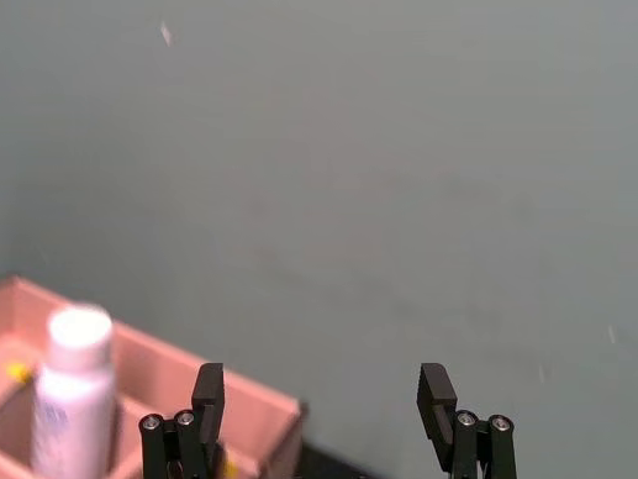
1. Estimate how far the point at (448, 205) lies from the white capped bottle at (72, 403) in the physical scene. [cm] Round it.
31 centimetres
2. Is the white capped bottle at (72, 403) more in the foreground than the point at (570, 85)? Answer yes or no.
yes
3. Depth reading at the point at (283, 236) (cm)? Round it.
47 centimetres
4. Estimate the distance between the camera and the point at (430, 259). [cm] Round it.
42 centimetres
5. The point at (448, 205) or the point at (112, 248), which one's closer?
the point at (448, 205)
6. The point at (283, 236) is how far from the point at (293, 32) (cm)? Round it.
18 centimetres
